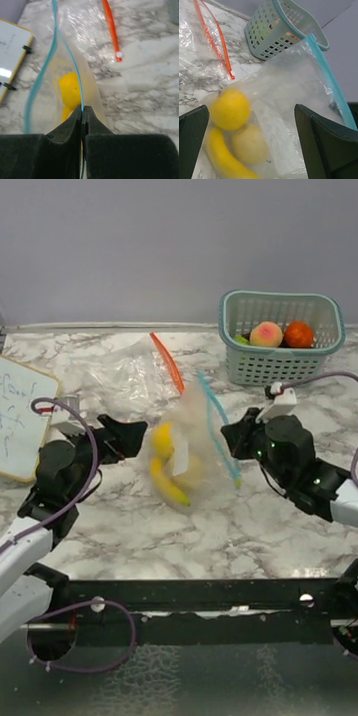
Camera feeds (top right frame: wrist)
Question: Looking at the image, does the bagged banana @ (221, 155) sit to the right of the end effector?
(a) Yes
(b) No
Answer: b

